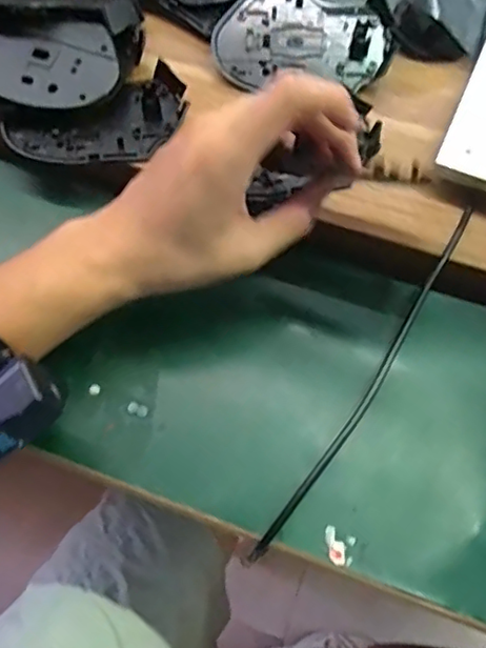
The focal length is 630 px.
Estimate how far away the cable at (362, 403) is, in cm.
34.9
